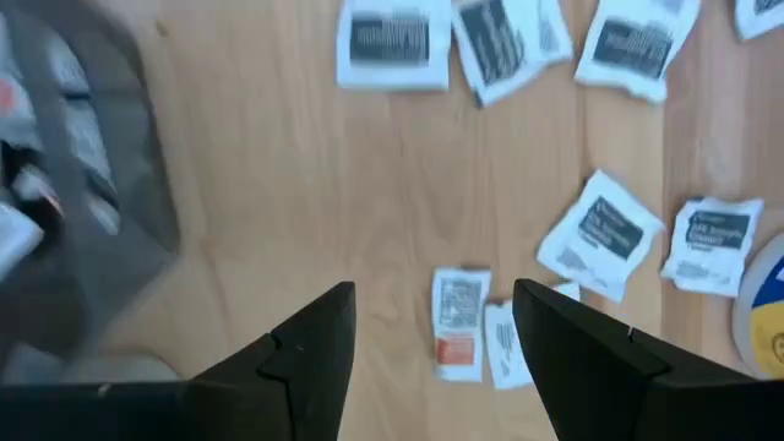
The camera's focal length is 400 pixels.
- the white printed packet at (641, 28) sideways correction (inches): right 4.2
- the white printed packet at (641, 28) camera depth (inches): 7.4
